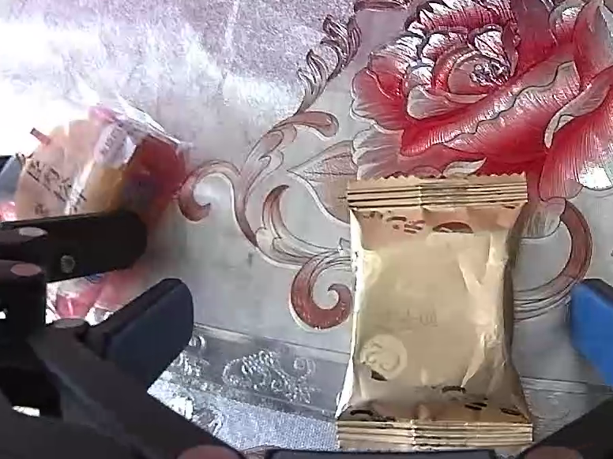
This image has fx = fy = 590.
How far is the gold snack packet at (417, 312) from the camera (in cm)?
15.4
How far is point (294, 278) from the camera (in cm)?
16.8
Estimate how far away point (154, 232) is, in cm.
18.6
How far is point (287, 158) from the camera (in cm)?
18.7
